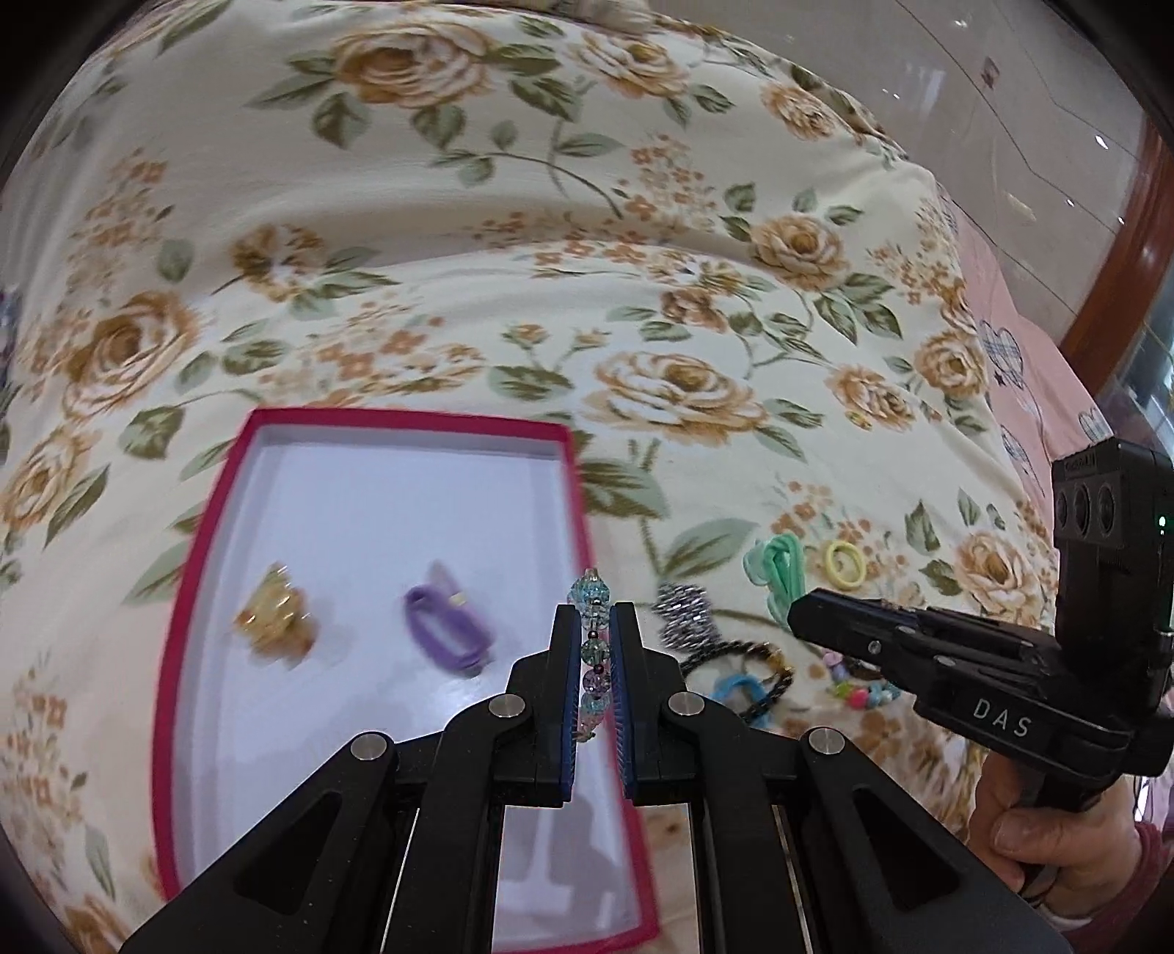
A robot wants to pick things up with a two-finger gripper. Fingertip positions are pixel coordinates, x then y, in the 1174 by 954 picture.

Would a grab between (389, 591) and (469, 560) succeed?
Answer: No

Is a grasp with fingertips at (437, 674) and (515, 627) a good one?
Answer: No

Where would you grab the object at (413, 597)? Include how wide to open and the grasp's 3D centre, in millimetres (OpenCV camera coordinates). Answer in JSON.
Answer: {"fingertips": [[426, 639], [482, 600]], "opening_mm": 35, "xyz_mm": [-69, 58, 210]}

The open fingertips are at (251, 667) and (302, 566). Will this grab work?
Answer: Yes

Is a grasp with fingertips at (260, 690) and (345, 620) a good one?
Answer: No

